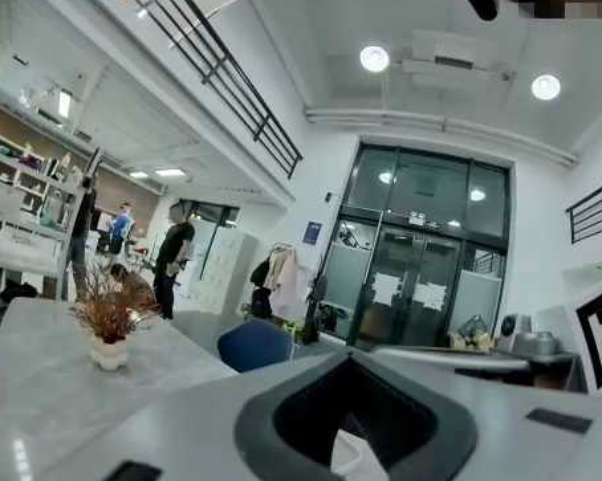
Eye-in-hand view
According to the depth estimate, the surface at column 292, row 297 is 3.53 meters from the camera.
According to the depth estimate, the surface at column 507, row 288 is 2.18 meters from the camera.
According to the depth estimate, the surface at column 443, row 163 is 3.47 meters from the camera.
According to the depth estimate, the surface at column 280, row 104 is 3.70 meters from the camera.
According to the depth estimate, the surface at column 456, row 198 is 3.18 meters from the camera.
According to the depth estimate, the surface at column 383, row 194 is 3.87 meters from the camera.
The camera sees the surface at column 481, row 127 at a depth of 2.58 meters.
